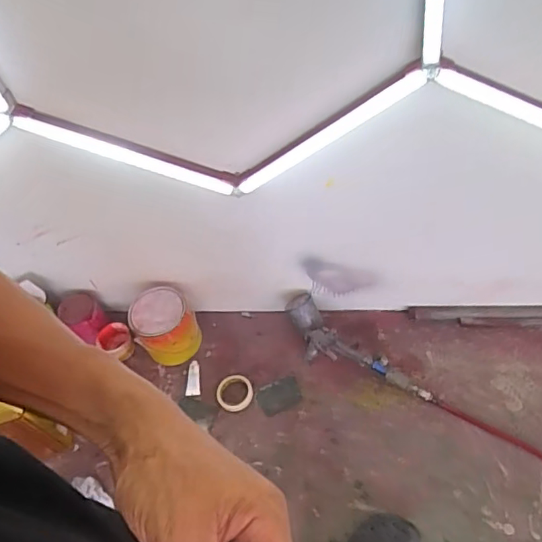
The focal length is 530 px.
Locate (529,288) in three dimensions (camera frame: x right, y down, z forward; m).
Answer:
(0.678, 0.044, 1.362)

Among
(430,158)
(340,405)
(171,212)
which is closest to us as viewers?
(430,158)

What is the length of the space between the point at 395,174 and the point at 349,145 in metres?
0.125

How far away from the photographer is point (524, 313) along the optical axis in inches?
56.47

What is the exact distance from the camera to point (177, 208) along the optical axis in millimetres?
1234

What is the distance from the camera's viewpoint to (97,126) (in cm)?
120.5

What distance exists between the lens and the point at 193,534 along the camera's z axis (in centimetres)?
25.2

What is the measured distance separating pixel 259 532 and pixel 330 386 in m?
1.186

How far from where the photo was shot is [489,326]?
1428 millimetres

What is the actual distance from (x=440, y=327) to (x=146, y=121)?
92.5cm

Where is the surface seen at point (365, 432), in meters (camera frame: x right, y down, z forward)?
(0.240, 0.406, 1.343)

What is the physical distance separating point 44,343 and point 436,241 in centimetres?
106.0

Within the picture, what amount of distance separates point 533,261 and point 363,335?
0.491 metres

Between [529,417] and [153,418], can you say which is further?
[529,417]

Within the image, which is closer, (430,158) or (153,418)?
(153,418)

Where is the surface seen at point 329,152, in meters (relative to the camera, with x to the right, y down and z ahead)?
(0.115, -0.233, 1.031)

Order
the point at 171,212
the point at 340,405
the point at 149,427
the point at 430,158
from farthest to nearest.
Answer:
the point at 340,405 → the point at 171,212 → the point at 430,158 → the point at 149,427

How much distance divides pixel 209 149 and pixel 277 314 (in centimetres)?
56.7

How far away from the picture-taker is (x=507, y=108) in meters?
0.884

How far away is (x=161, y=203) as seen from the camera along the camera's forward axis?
4.027 feet

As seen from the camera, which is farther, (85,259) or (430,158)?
(85,259)

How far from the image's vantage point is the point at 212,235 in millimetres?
1307

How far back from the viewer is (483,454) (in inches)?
49.03
